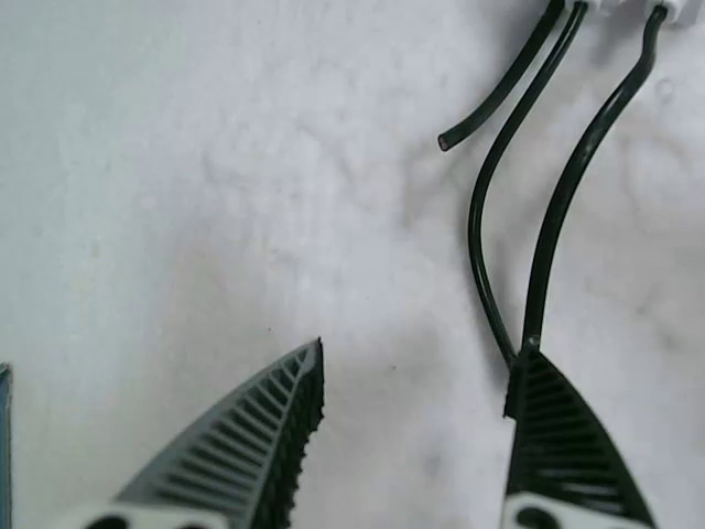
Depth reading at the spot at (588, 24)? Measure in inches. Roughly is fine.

6 inches

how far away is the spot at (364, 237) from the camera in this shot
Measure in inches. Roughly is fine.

6 inches

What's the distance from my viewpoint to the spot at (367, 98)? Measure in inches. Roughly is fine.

7 inches

